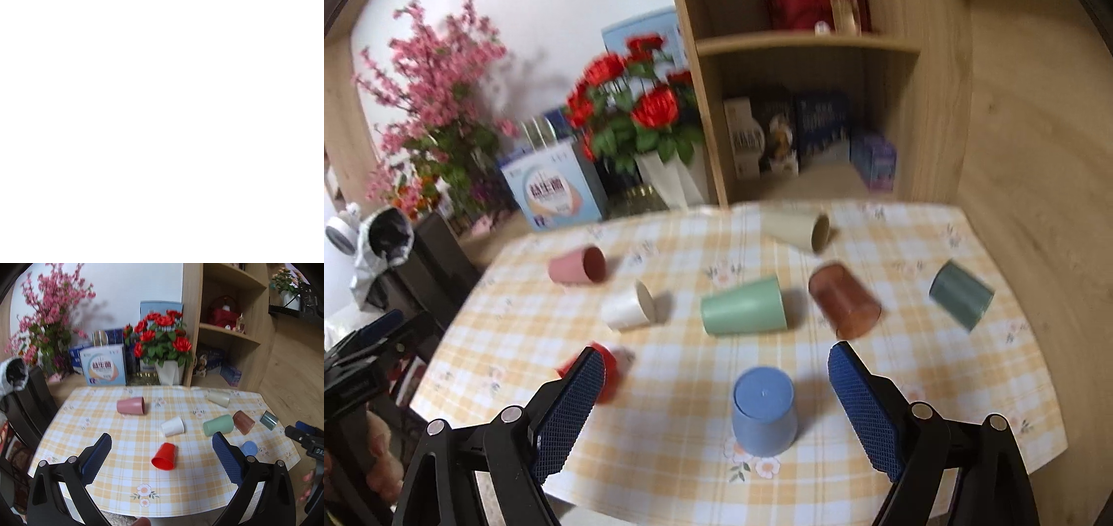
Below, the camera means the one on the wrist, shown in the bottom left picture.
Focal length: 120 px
Tell me the distance between the point at (x=90, y=378) and the red plastic cup near (x=165, y=456). Report lengths in centimetres. Number only.
65.9

Estimate the distance from the camera to the point at (x=185, y=453). Report lengths in centimetres. Number only.
36.4

Say how much deeper the point at (x=203, y=316) sits than the red plastic cup near (x=165, y=456). Report lengths in centimetres. Number only.
40.8

